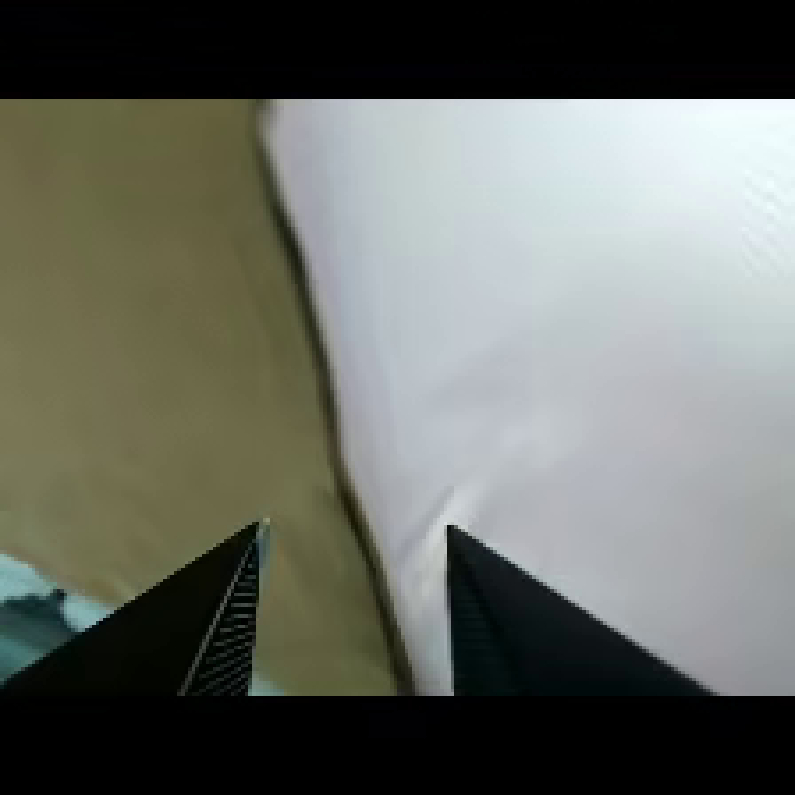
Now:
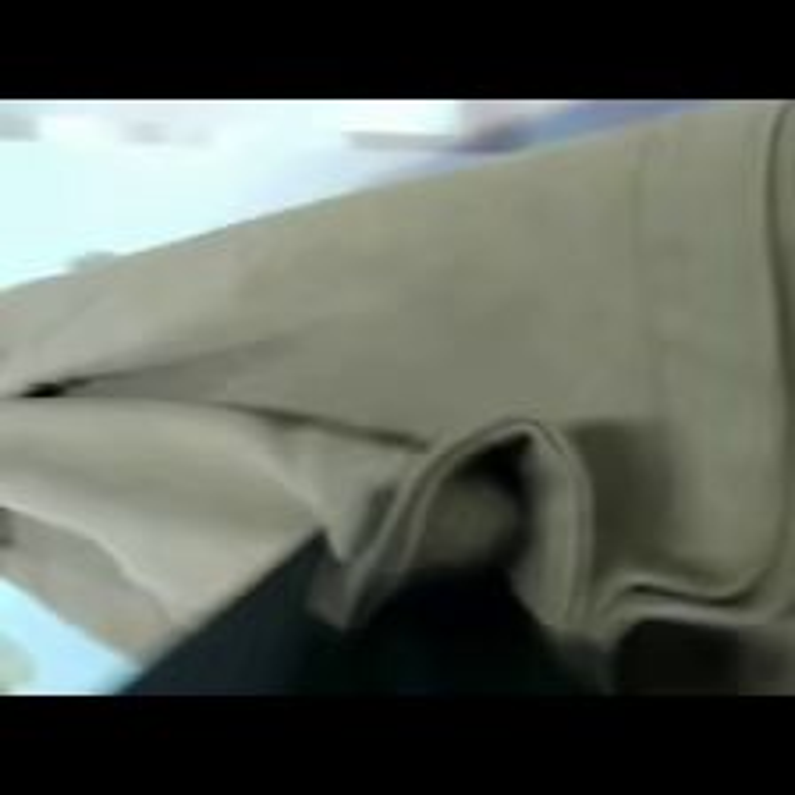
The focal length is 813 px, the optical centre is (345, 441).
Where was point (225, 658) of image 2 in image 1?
on the gripper
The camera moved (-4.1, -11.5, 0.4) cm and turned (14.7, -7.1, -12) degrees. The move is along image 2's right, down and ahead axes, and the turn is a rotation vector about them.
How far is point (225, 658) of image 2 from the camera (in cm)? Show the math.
Same point in image 1: it moves with the camera, so can't triangulate
Depth ~ 13.2 cm
